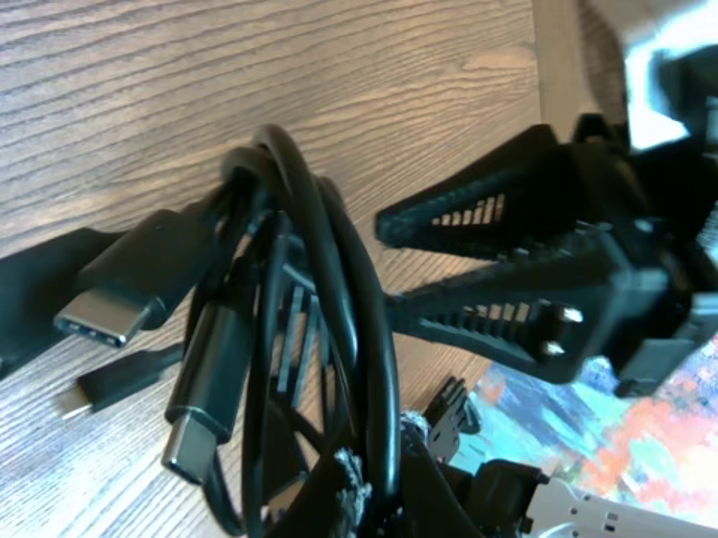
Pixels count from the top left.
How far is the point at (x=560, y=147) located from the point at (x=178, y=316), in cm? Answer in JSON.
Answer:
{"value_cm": 25.8}
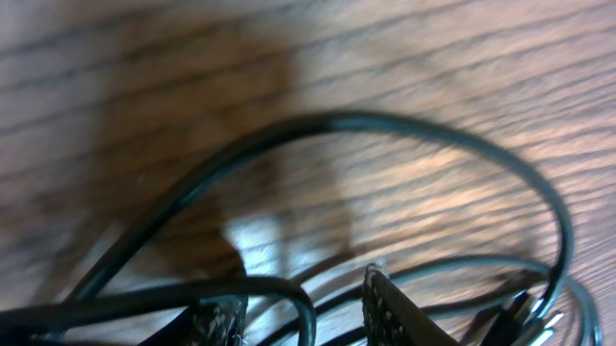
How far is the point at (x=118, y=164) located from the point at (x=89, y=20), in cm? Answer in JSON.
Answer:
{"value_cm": 3.1}
